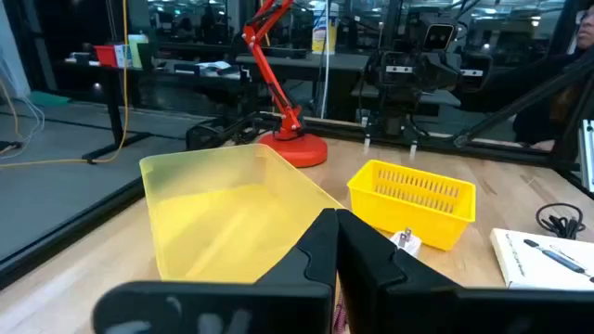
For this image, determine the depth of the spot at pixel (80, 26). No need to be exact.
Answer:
Approximately 3.39 m.
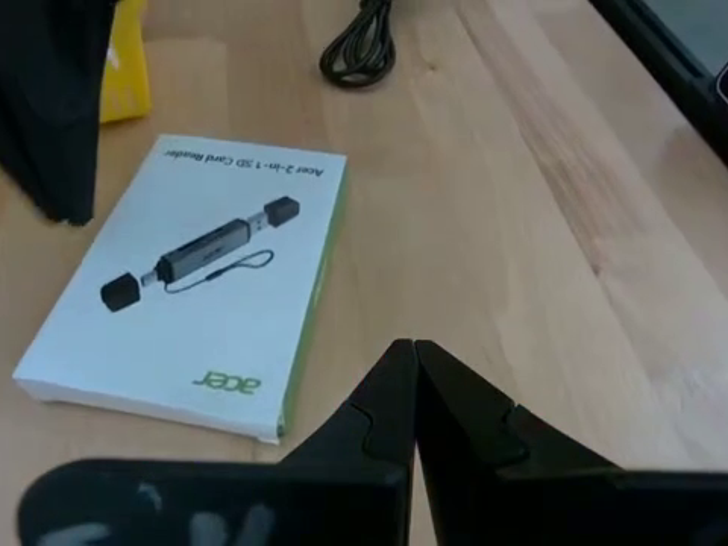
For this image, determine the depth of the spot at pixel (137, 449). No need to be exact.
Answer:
Approximately 0.15 m.
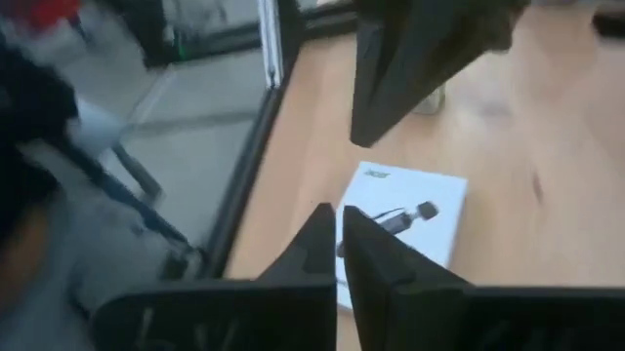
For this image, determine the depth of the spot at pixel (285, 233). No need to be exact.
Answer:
Approximately 0.27 m.
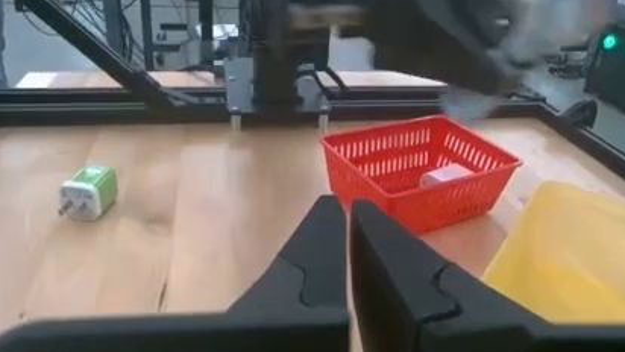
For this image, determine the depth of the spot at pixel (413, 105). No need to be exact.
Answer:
Approximately 0.65 m.
